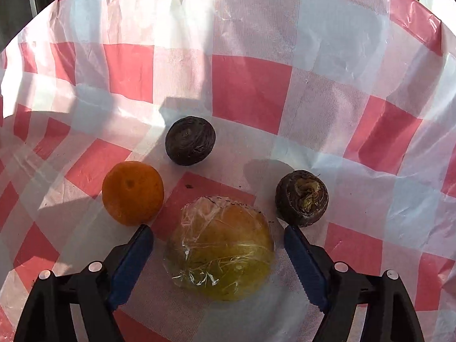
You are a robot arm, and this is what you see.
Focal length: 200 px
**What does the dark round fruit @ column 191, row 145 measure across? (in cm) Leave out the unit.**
4

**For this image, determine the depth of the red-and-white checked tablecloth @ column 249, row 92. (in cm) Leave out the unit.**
13

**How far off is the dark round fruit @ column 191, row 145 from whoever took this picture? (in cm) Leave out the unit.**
14

